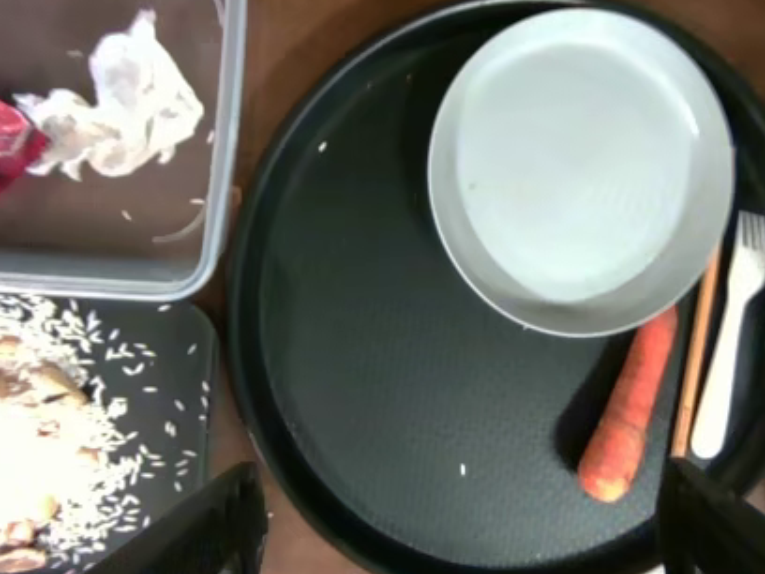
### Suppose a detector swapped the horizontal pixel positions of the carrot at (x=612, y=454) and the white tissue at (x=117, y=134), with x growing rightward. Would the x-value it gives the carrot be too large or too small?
Too small

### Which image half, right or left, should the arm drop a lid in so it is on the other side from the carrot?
Left

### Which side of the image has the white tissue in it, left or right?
Left

